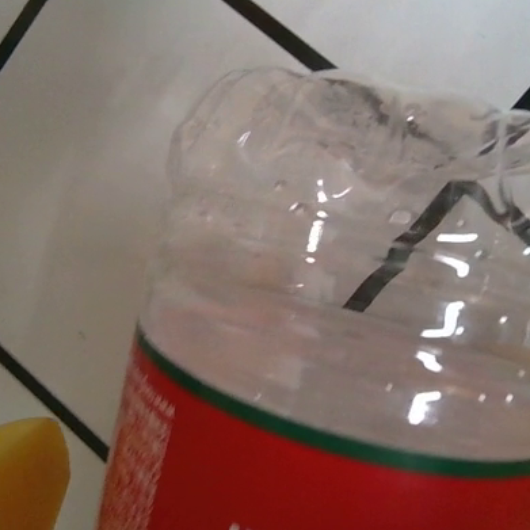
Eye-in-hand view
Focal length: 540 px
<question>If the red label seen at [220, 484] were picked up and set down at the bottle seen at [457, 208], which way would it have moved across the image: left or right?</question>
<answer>right</answer>
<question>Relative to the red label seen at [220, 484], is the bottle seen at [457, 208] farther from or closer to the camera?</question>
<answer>farther</answer>
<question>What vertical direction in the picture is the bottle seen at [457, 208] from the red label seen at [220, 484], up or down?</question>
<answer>up</answer>
